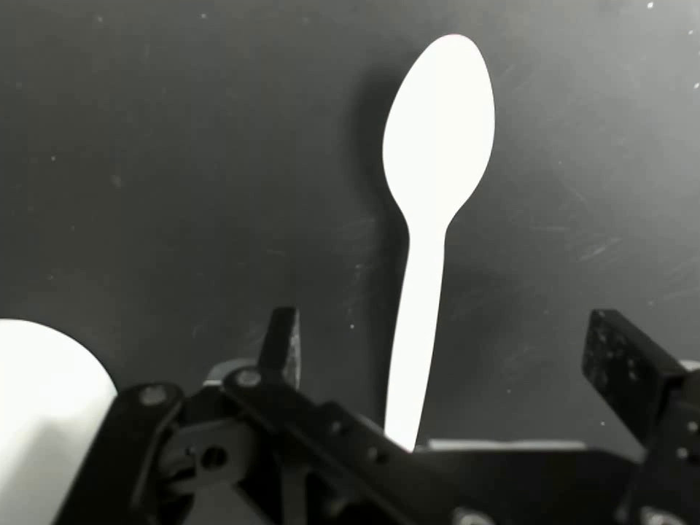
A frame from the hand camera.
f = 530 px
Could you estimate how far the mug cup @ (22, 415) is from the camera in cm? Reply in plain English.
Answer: Roughly 13.2 centimetres from the viewpoint.
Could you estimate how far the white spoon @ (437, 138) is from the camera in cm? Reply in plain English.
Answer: Roughly 15.3 centimetres from the viewpoint.
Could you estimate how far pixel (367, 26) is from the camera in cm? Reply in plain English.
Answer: Roughly 15.2 centimetres from the viewpoint.
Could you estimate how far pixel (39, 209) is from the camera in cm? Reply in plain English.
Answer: Roughly 15.8 centimetres from the viewpoint.
